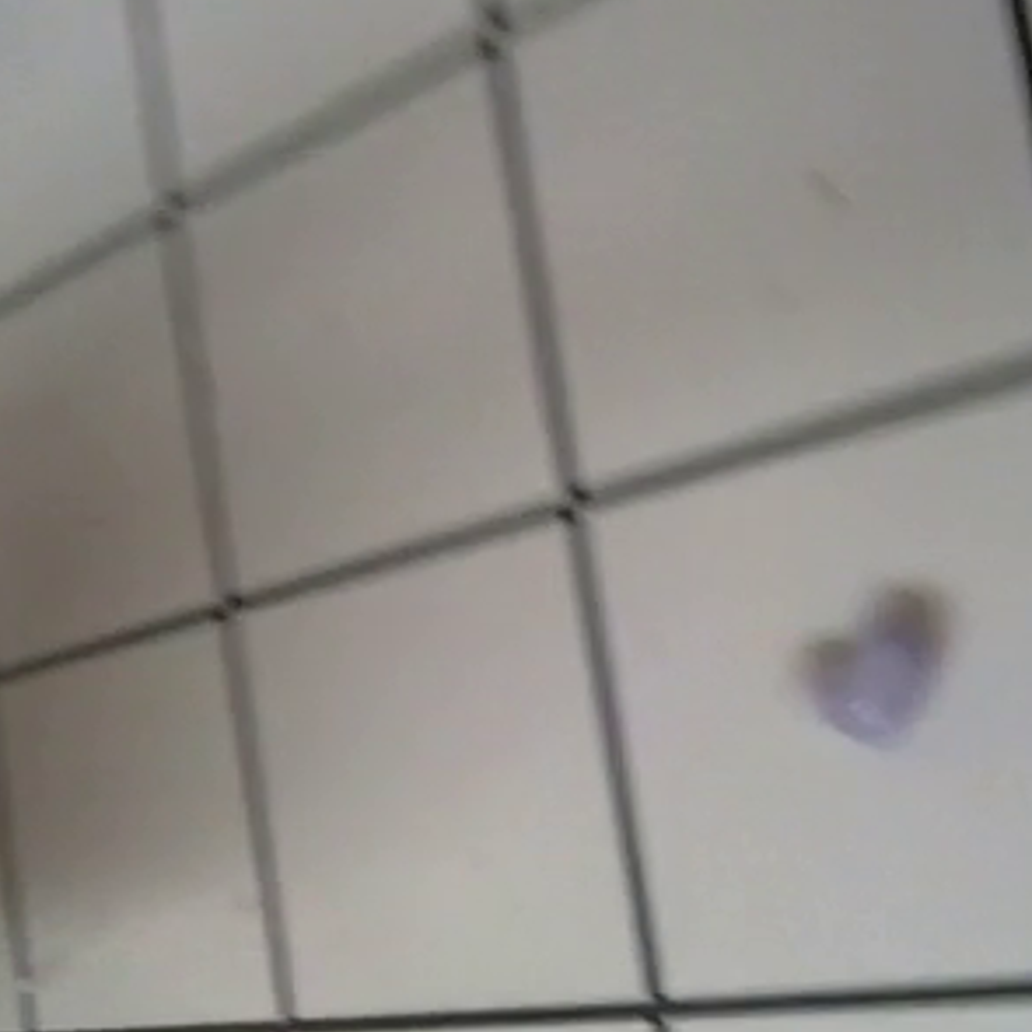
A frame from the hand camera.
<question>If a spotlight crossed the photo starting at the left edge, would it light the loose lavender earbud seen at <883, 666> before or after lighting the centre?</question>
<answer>After.</answer>
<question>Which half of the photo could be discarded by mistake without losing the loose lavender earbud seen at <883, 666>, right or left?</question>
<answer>Left.</answer>
